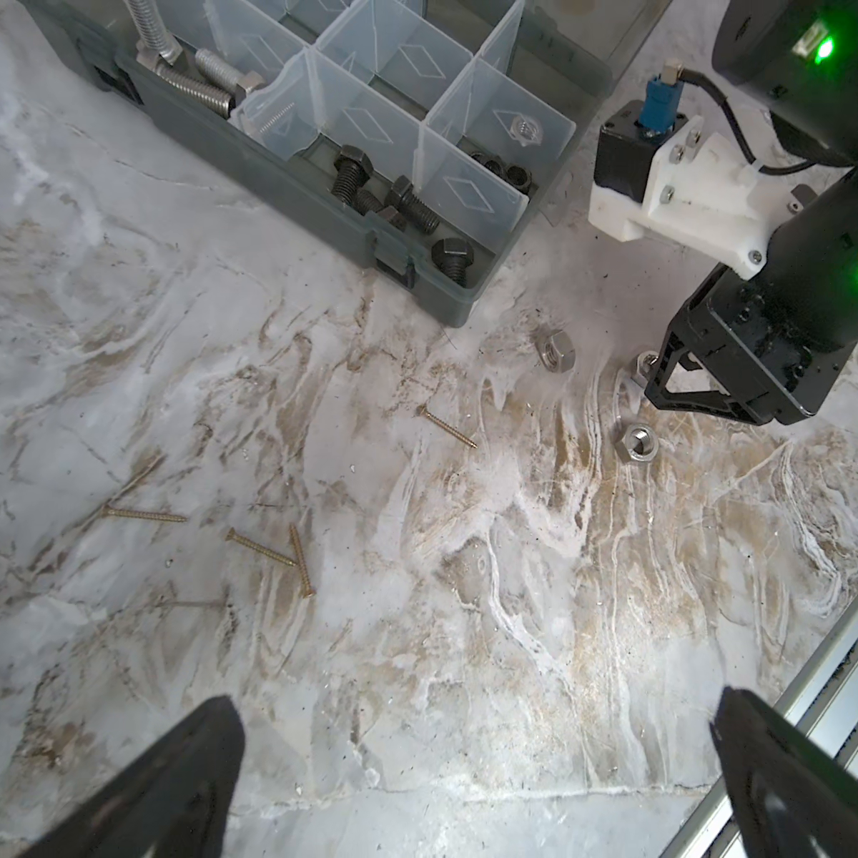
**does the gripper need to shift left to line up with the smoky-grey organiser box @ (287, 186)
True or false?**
True.

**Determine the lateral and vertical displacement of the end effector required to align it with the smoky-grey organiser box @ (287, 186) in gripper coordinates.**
Left by 0.107 meters, up by 0.090 meters.

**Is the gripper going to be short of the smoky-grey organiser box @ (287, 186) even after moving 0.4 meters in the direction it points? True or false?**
False.

